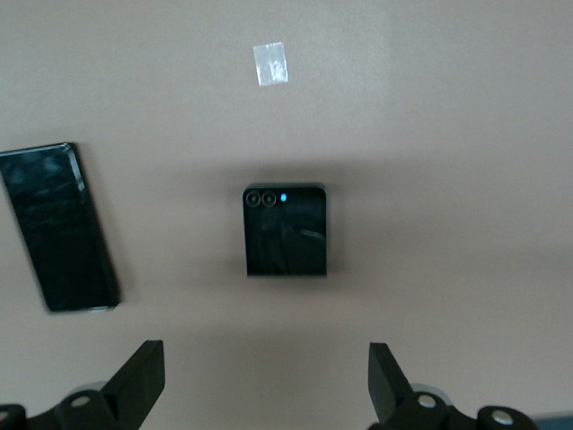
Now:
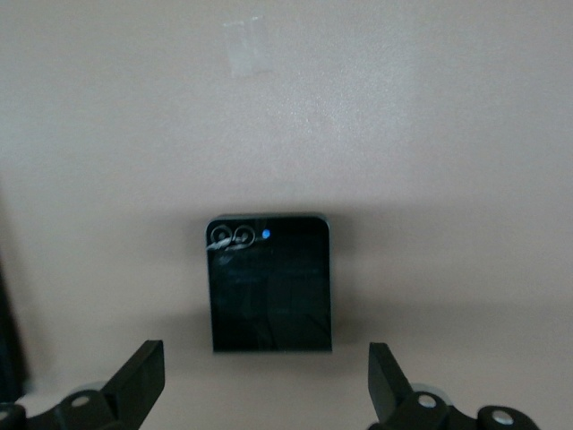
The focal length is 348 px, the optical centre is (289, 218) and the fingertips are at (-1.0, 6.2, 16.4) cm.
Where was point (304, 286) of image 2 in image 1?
[309, 233]
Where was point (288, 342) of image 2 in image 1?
[298, 269]
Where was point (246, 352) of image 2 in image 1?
[270, 273]
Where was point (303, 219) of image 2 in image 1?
[308, 188]
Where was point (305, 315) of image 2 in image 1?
[310, 251]
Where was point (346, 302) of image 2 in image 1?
[339, 240]
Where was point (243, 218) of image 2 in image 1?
[268, 186]
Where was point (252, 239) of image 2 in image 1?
[274, 201]
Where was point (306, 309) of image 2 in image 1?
[310, 248]
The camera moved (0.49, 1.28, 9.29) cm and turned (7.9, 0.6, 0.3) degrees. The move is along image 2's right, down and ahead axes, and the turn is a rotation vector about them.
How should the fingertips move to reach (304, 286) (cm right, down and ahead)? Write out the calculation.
Same point in image 1: (309, 233)
Lens distortion: small
Corrected for the turn = (309, 233) rotated by (-7.9, -0.6, -0.3) degrees = (306, 282)
Disparity in y = 282 − 286 = -4 px, too small to triangulate
Depth ≈ 19.1 cm
Right of the camera = (x − centre x) × depth ÷ focal length = (304 − 289) × 19.1 ÷ 348 = 0.8 cm
Down from the camera = (y − centre y) × depth ÷ focal length = (286 − 218) × 19.1 ÷ 348 = 3.7 cm
Offset = (right, down, depth) − fingertips = (0.8, 3.7, 19.1) − (-1.0, 6.2, 16.4) = (1.8, -2.5, 2.7) cm
Between the fingers? no
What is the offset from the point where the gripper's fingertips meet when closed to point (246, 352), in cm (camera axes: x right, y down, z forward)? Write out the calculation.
Same point in image 1: (270, 273)
Lens distortion: small
Corrected for the turn = (270, 273) rotated by (-7.9, -0.6, -0.3) degrees = (266, 324)
Disparity in y = 324 − 352 = -28 px
Pixels from centre = 324 − 218 = 106 px
Depth = (focal length × move down − pixels from centre × move ahead) ÷ disparity = (348 × 1.28 − 106 × 9.29) ÷ (-28) = (445.44 − 984.74) ÷ (-28) = -539.3 ÷ (-28) = 19.3 cm
Right of the camera = (x − centre x) × depth ÷ focal length = (246 − 289) × 19.3 ÷ 348 = -2.4 cm
Down from the camera = (y − centre y) × depth ÷ focal length = (352 − 218) × 19.3 ÷ 348 = 7.4 cm
Offset = (right, down, depth) − fingertips = (-2.4, 7.4, 19.3) − (-1.0, 6.2, 16.4) = (-1.4, 1.2, 2.9) cm
Between the fingers? no
